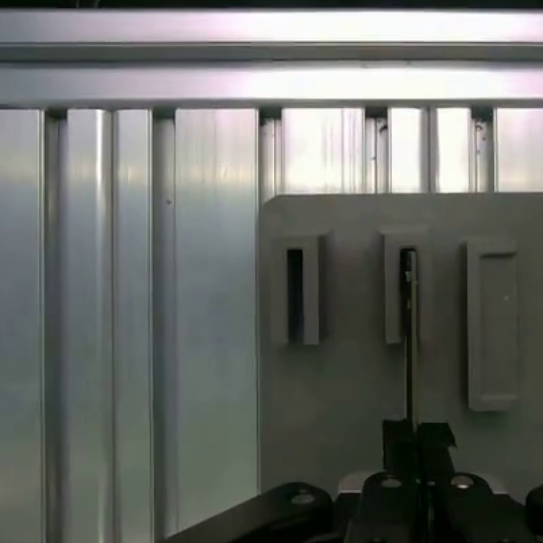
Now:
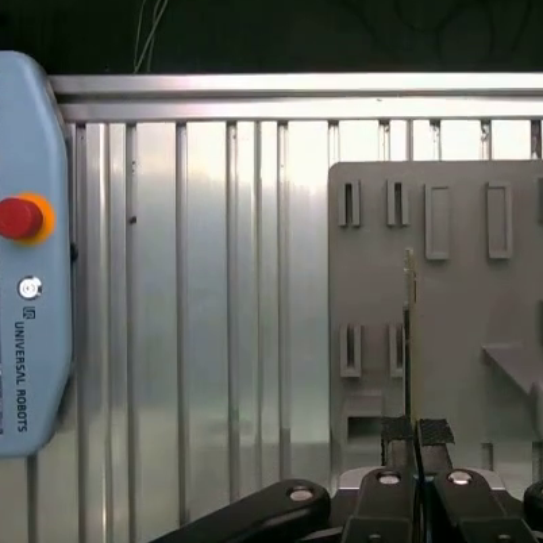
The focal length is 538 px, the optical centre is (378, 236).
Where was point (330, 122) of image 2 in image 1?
[263, 111]
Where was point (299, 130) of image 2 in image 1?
[196, 126]
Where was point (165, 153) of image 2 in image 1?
out of view
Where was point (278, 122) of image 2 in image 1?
[156, 111]
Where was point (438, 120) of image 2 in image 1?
[488, 109]
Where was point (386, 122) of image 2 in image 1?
[382, 111]
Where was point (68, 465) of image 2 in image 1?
out of view
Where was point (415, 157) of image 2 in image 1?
[441, 186]
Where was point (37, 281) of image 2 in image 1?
out of view
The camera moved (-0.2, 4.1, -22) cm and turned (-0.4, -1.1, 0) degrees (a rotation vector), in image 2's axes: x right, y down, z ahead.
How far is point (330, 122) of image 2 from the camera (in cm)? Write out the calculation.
In image 1: (263, 111)
Lens distortion: small
Corrected for the turn = (263, 111) rotated by (0.4, 1.1, 0) degrees = (274, 108)
Parallax in x = 274 - 330 = -56 px
Pixels from centre = 274 - 378 = -104 px
Depth = (focal length * move right - pixels from centre * move ahead) / parallax = (538 * (-0.2) - (-104) * (-22)) / (-56) = (-107.6 - 2288) / (-56) = -2395.6 / (-56) = 42.8 cm
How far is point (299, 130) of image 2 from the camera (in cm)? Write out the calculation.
In image 1: (196, 126)
Lens distortion: small
Corrected for the turn = (196, 126) rotated by (0.4, 1.1, 0) degrees = (207, 123)
Parallax in x = 207 - 299 = -92 px
Pixels from centre = 207 - 378 = -171 px
Depth = (focal length * move right - pixels from centre * move ahead) / parallax = (538 * (-0.2) - (-171) * (-22)) / (-92) = (-107.6 - 3762) / (-92) = -3869.6 / (-92) = 42.1 cm
